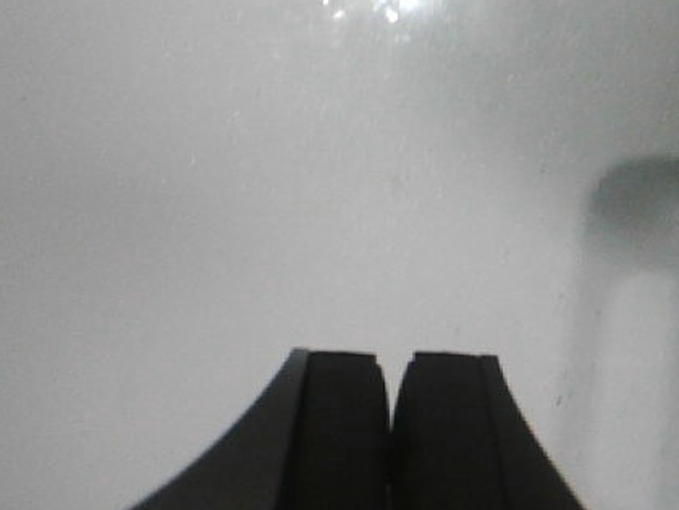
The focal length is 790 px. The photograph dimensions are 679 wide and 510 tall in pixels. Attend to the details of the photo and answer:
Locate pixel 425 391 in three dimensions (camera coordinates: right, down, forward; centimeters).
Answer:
(1.1, 1.8, 10.4)

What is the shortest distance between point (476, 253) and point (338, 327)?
0.064m

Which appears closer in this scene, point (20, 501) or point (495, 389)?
point (495, 389)

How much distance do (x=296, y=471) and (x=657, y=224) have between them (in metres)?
0.273

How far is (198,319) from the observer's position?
0.324m

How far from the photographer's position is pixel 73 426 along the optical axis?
319mm

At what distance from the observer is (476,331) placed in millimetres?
319

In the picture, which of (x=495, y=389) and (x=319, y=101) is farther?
(x=319, y=101)

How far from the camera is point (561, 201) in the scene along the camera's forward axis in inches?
12.83

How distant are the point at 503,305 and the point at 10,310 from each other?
0.195m

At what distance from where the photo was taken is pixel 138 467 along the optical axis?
31.6 cm

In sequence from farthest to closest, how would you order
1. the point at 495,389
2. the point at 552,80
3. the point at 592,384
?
the point at 552,80, the point at 592,384, the point at 495,389

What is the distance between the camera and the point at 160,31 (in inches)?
13.47

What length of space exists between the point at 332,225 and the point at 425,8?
104mm

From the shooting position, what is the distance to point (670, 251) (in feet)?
1.050

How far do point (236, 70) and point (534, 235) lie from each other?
14.3 cm

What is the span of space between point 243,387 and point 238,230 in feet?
0.206

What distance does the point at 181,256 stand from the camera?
32.8 centimetres

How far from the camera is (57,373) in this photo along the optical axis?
32.2 centimetres

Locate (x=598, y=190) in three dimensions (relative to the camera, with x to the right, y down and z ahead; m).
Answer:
(0.108, -0.027, 0.326)

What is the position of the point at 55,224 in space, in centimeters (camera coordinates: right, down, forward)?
(-11.3, -1.3, 33.0)

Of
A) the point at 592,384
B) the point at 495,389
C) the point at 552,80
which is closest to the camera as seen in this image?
the point at 495,389
